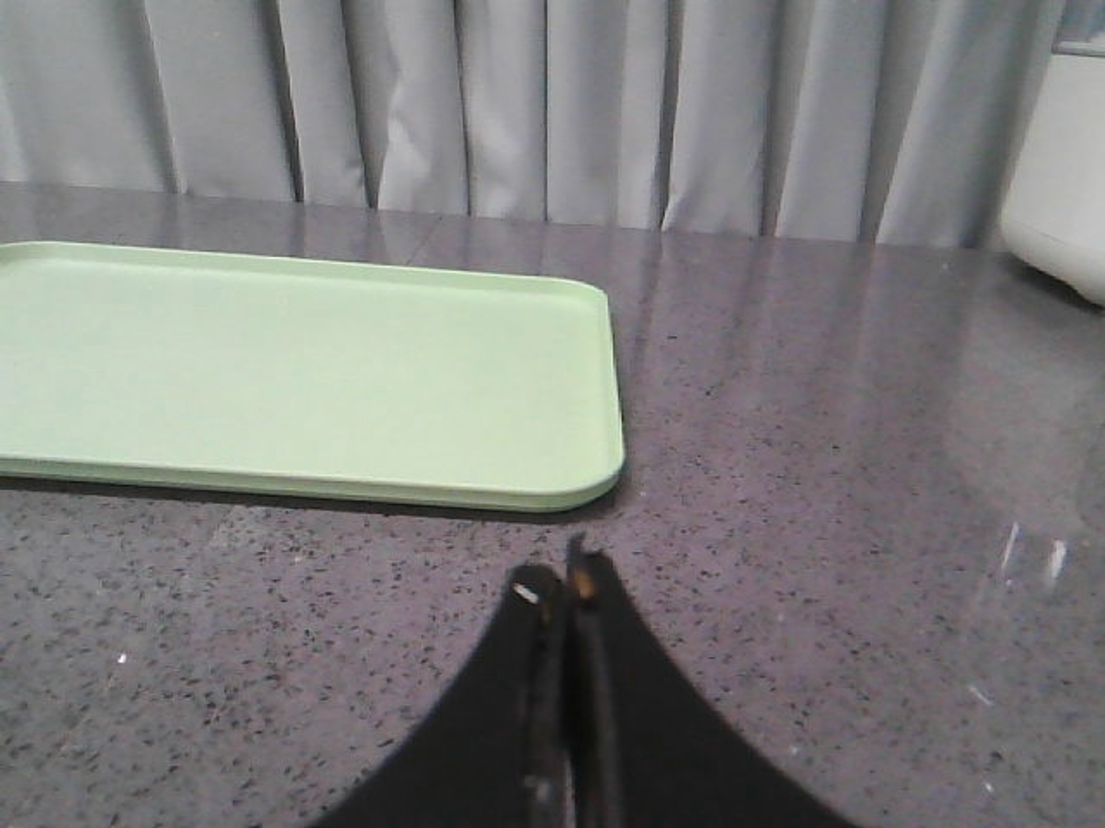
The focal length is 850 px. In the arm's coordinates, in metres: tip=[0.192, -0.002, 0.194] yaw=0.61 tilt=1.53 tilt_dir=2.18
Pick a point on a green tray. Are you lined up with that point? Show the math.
Green tray: at (159, 366)
Spot straight below the gripper: below the picture
Offset right in the picture ≈ -0.183 m
Offset up in the picture ≈ 0.272 m
Picture right, in the arm's axes = (cos(yaw), sin(yaw)) = (cos(0.61), sin(0.61)) = (0.820, 0.573)
Picture up, in the arm's axes = (-sin(yaw), cos(yaw)) = (-0.573, 0.820)
Move = offset right × picture right + offset up × picture up = -0.183 × (0.820, 0.573) + 0.272 × (-0.573, 0.820) = (-0.306, 0.118) m
Goal = tip + move = (0.192, -0.002) + (-0.306, 0.118) = (-0.114, 0.116) m
Distance to move = √((-0.306)² + 0.118²) = 0.328 m
Lined up (within 0.02 m)? 0.328 ≥ 0.02, so no
